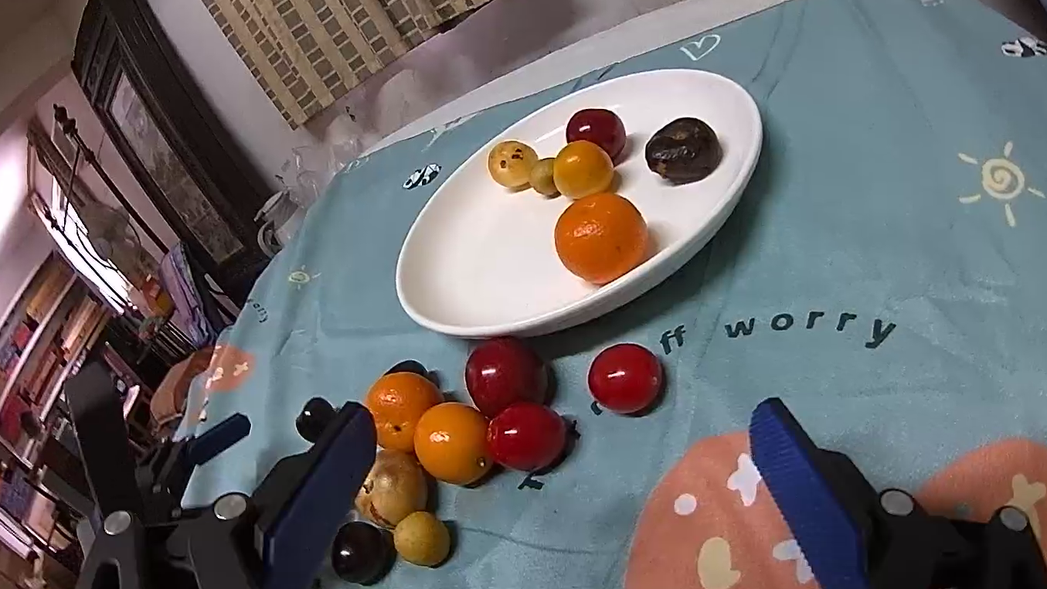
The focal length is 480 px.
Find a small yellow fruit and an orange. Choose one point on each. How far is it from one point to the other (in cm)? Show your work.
Small yellow fruit: at (419, 540), depth ≈ 17.2 cm
Orange: at (600, 230), depth ≈ 22.3 cm
Difference in the image plane ≈ 15.5 cm
Depth difference = 22.3 − 17.2 = 5.1 cm
Distance = √(difference in the image plane² + depth difference²) = √(15.5² + 5.1²) = 16.3 cm
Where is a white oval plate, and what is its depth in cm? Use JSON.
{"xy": [480, 268], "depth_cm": 32.0}
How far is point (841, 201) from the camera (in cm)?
19.9
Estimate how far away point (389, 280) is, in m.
0.39
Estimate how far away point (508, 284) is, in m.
0.29
